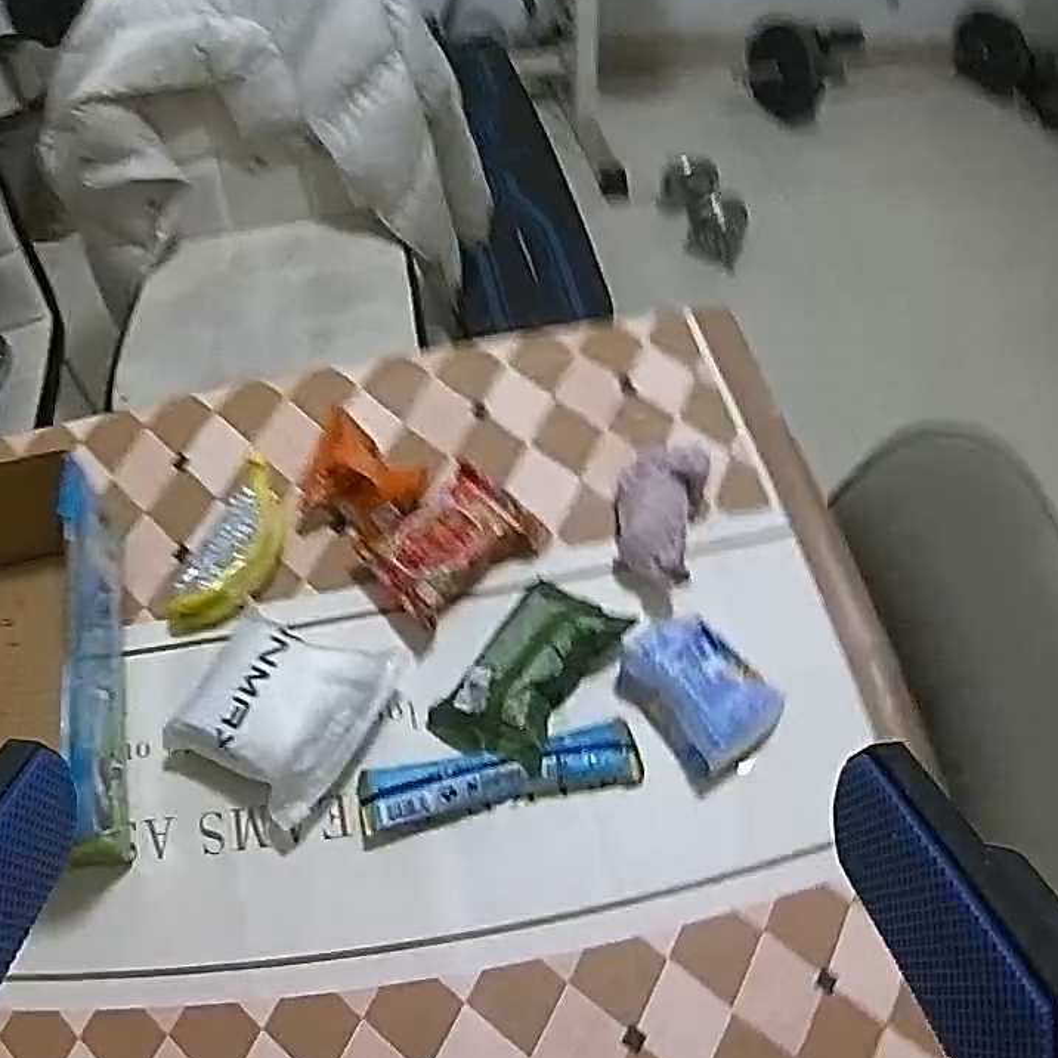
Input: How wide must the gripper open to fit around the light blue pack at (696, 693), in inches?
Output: 2.8 inches.
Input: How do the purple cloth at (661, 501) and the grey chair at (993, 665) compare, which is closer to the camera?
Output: The grey chair.
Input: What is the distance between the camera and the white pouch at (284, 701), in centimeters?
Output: 51.8 centimeters.
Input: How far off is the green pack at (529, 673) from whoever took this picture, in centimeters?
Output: 53.7 centimeters.
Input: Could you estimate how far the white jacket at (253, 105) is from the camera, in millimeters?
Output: 1164 millimeters.
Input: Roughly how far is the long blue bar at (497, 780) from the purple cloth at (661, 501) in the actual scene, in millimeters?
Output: 214 millimeters.
